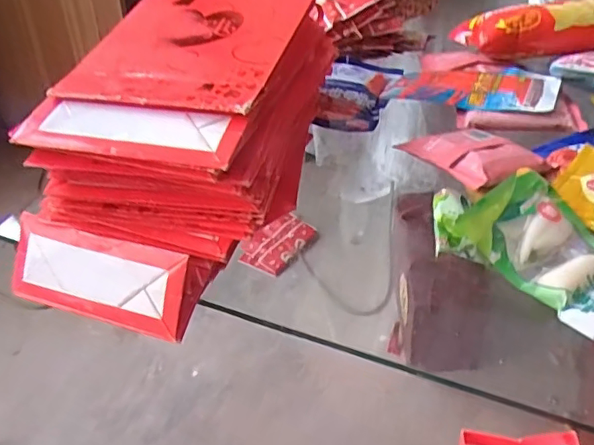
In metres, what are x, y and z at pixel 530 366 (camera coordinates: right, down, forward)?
(0.389, 0.240, 0.879)

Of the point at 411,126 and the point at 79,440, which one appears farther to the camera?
the point at 411,126

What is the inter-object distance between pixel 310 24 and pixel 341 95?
0.133 m

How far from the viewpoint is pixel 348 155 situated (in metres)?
1.206

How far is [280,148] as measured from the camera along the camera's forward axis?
478 mm

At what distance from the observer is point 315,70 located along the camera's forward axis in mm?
562

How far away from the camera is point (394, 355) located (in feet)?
3.058

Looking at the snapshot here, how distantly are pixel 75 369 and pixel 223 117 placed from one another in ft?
2.486

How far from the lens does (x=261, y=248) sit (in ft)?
3.688

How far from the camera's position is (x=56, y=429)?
0.927 metres

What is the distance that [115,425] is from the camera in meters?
0.904

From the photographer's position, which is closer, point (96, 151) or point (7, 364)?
point (96, 151)

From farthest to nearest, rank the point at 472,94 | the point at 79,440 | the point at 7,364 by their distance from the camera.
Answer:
the point at 7,364
the point at 79,440
the point at 472,94

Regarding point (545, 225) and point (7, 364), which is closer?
point (545, 225)

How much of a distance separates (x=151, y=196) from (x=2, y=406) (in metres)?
0.732

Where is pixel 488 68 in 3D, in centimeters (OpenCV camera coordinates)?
(24.6, -19.8, 68.0)

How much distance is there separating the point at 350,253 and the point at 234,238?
690mm

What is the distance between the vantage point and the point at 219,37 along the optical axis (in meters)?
0.489

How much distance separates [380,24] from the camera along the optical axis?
2.405 feet

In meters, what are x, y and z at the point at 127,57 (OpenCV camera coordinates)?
(-0.152, -0.149, 0.485)

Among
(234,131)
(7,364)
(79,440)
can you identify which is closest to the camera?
(234,131)

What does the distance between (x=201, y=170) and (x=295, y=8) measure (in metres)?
0.206

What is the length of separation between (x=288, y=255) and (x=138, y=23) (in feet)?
2.156
